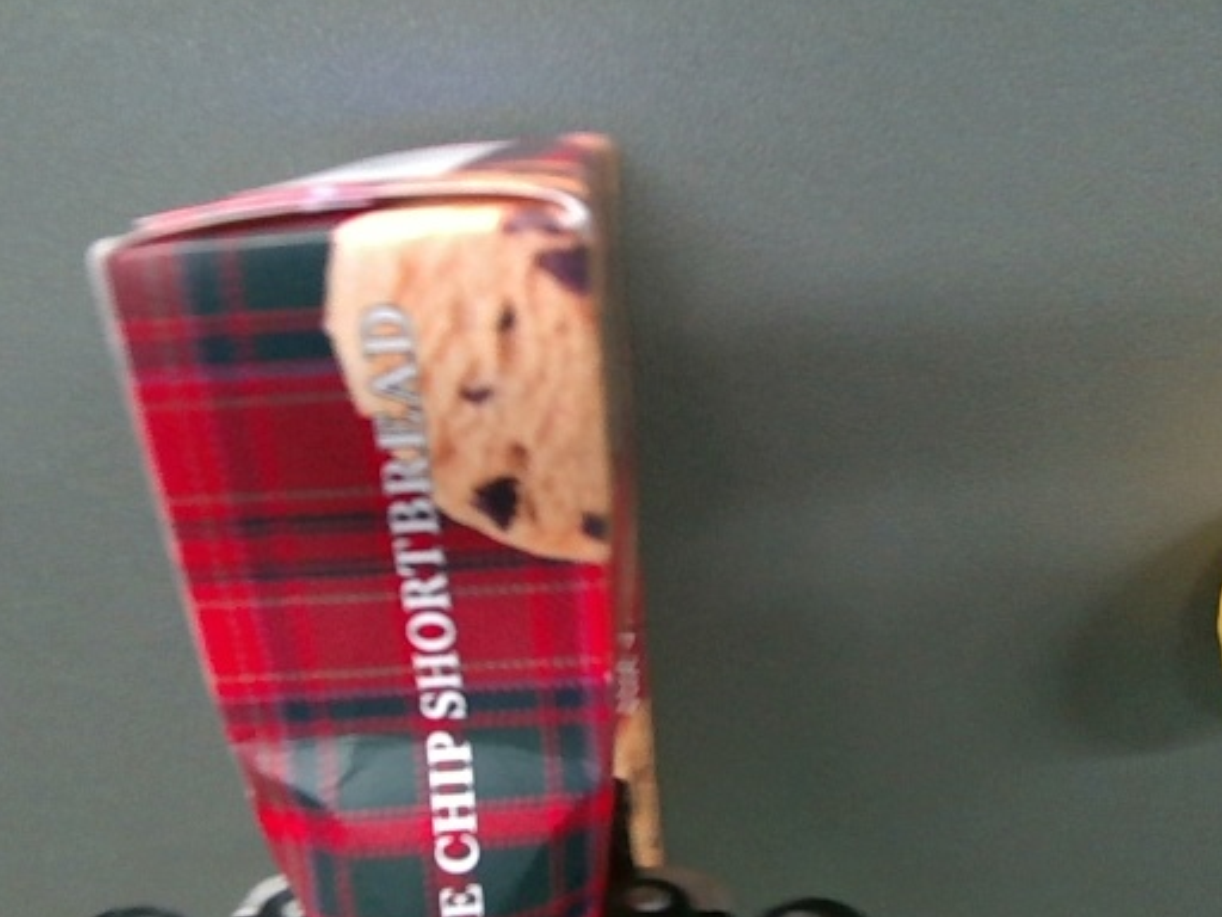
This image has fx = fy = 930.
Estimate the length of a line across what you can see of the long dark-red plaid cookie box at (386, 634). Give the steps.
Real size ≈ 4.1 cm
Endpoints: (208, 681), (636, 570)
Apparent size = √((636 − 208)² + (681 − 570)²) = 442 px
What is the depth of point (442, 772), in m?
0.083
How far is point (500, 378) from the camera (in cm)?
7.0
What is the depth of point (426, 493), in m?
0.073
